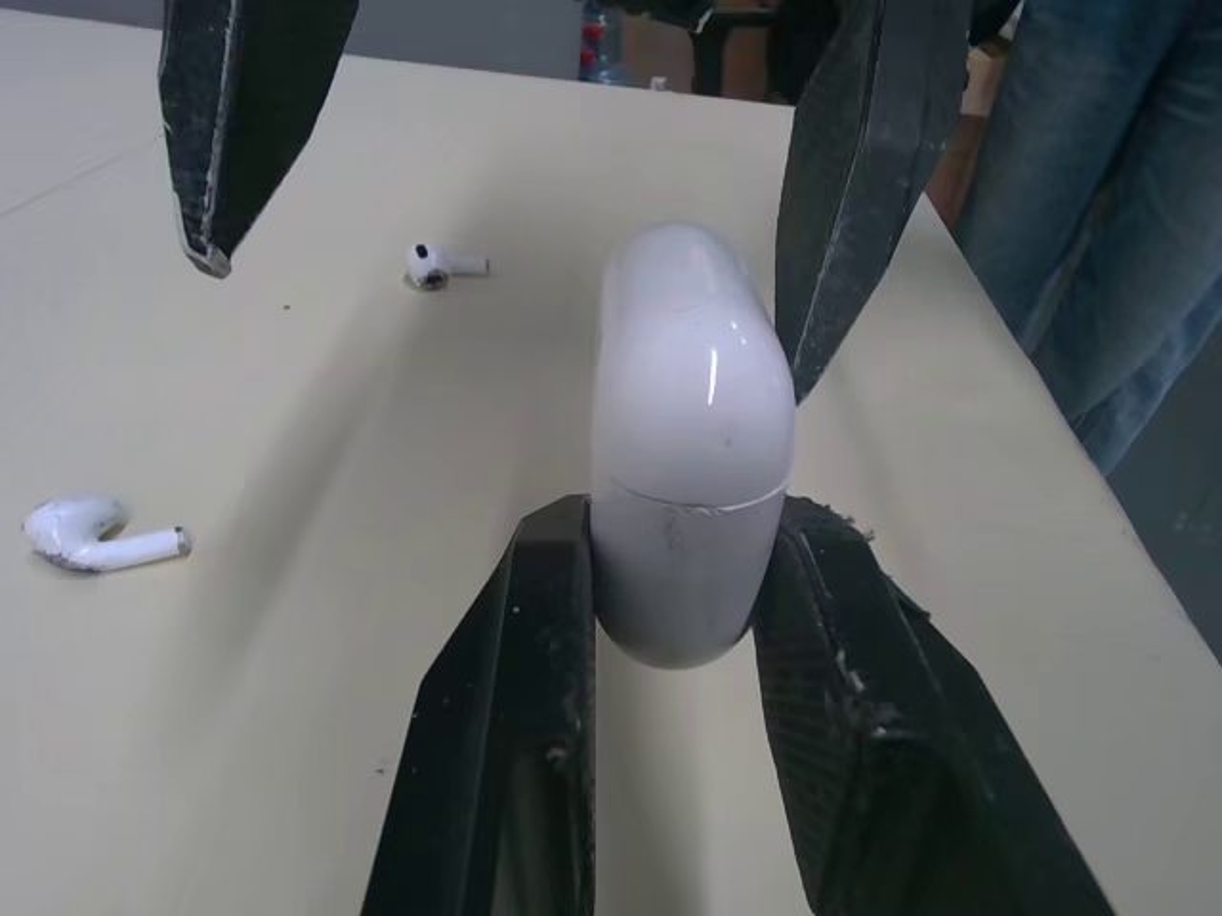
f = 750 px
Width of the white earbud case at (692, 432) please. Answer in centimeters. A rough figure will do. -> Looks like 2cm.
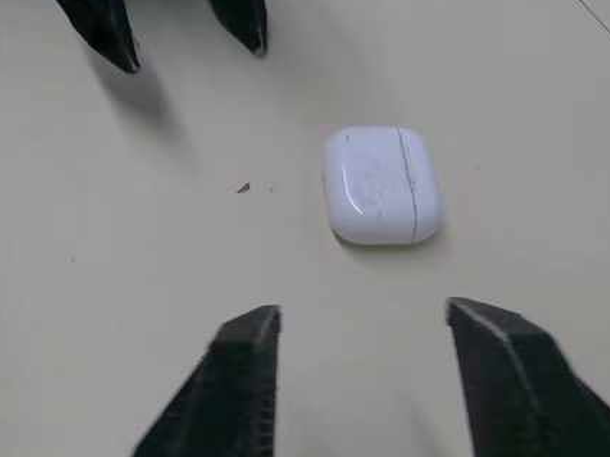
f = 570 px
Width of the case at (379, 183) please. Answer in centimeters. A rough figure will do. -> Looks like 4cm.
